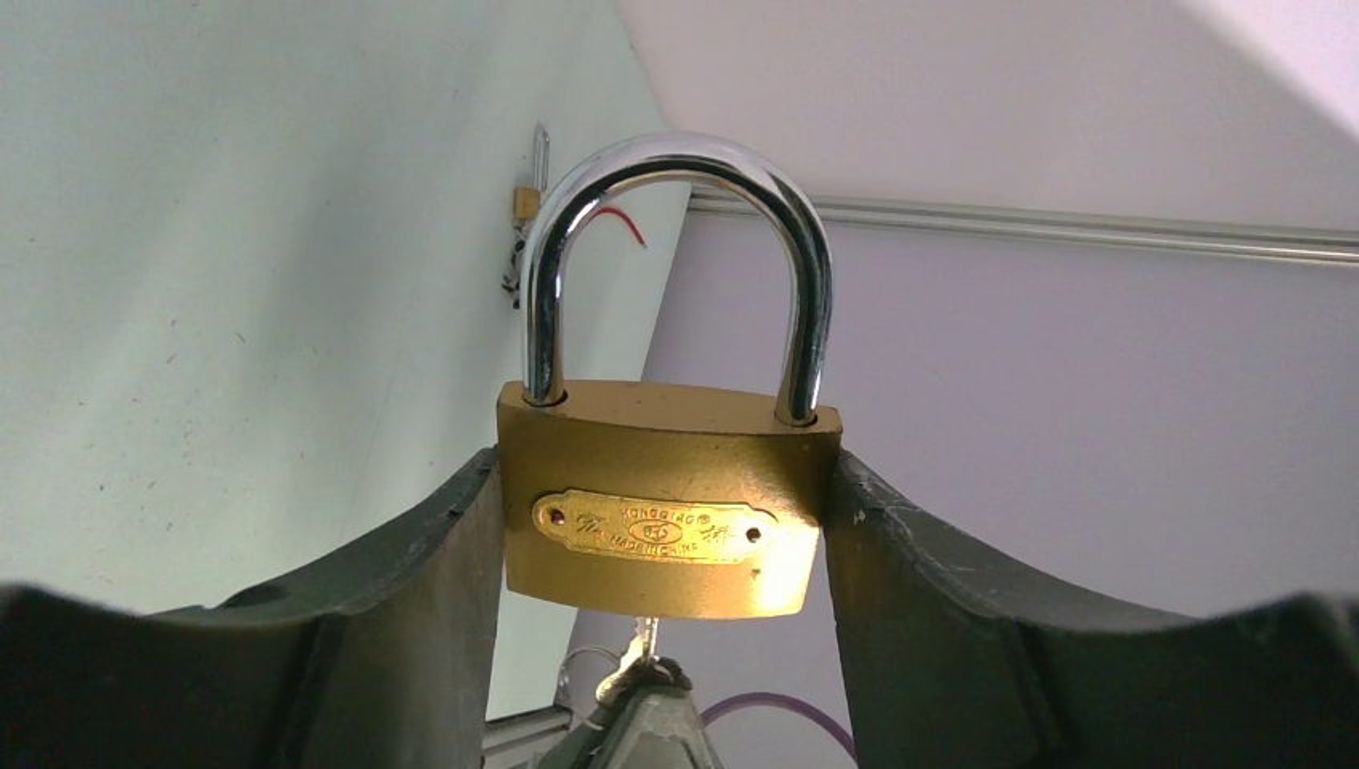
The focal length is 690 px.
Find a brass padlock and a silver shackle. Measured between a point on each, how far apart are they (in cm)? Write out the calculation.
Brass padlock: pixel (667, 476), depth ≈ 13.1 cm
Silver shackle: pixel (677, 156), depth ≈ 11.2 cm
Gap across the image ≈ 5.5 cm
Depth gap = 13.1 - 11.2 = 1.9 cm
Distance = sqrt(gap across the image^2 + depth gap^2) = sqrt(5.5^2 + 1.9^2) = 5.8 cm
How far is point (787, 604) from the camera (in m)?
0.15
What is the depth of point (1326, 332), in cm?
79.0
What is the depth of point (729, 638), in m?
0.84
